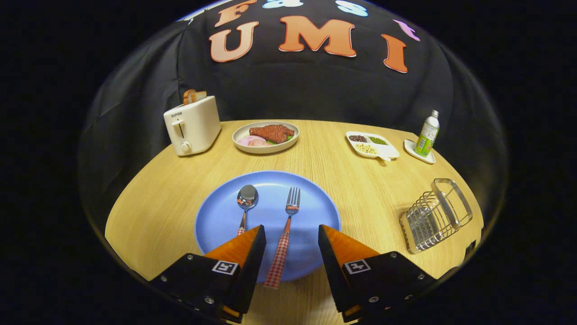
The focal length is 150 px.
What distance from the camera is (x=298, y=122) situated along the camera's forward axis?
0.572 m

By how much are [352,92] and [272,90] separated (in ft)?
1.184

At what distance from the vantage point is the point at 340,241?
0.104 meters

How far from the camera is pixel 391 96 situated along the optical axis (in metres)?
0.509

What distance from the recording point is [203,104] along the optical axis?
1.015 ft

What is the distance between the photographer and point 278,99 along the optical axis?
60.7 centimetres

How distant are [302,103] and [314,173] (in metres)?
0.465

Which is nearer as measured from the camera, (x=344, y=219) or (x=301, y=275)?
(x=301, y=275)

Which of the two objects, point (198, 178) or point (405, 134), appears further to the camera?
point (405, 134)

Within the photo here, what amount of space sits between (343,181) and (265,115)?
552 millimetres

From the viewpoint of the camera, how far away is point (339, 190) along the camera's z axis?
25.4 centimetres

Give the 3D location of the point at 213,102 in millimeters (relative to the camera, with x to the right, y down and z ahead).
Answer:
(-251, -242, 382)

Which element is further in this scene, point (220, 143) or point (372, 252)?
point (220, 143)

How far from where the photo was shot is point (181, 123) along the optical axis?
27.8cm

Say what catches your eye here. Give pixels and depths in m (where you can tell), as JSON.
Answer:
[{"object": "fork", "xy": [283, 237]}, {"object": "cream toaster", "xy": [191, 126], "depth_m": 0.299}, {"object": "green bottle", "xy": [427, 135]}, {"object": "wire cutlery holder", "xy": [434, 216]}, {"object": "blue plate", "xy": [311, 211], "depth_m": 0.209}, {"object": "spoon", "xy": [246, 201], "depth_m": 0.214}]

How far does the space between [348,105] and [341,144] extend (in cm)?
32.8

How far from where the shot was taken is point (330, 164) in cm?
32.3

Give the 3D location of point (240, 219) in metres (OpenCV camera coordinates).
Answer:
(-0.076, 0.085, 0.196)
